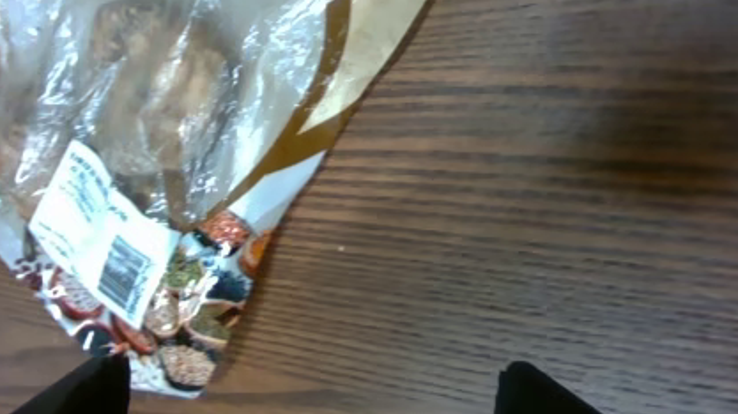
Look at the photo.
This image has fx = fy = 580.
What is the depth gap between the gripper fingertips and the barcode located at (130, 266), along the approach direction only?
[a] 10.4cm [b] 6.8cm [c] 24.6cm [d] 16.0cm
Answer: [b] 6.8cm
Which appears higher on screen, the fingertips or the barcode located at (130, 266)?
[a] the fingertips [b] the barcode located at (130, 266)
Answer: [b] the barcode located at (130, 266)
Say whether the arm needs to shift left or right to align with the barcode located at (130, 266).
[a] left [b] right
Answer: [a] left
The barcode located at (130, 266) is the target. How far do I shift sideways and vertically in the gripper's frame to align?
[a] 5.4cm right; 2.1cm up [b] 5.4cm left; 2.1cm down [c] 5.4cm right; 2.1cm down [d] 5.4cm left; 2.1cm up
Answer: [b] 5.4cm left; 2.1cm down
